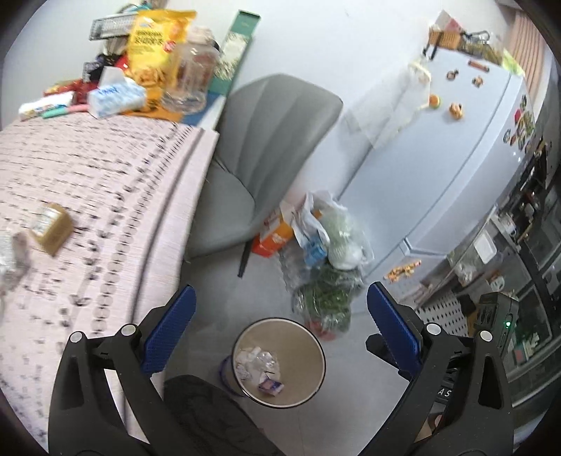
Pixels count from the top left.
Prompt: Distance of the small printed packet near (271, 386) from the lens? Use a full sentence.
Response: From the viewpoint of this photo, the small printed packet near (271, 386) is 53.5 centimeters away.

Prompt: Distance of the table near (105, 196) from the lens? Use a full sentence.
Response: From the viewpoint of this photo, the table near (105, 196) is 19.7 centimeters away.

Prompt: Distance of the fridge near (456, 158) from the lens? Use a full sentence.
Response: From the viewpoint of this photo, the fridge near (456, 158) is 54.5 centimeters away.

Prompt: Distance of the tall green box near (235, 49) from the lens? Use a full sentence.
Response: From the viewpoint of this photo, the tall green box near (235, 49) is 57.2 centimeters away.

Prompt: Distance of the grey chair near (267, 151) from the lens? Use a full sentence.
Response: From the viewpoint of this photo, the grey chair near (267, 151) is 73.5 centimeters away.

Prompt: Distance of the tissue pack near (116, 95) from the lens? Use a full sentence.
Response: From the viewpoint of this photo, the tissue pack near (116, 95) is 30.2 centimeters away.

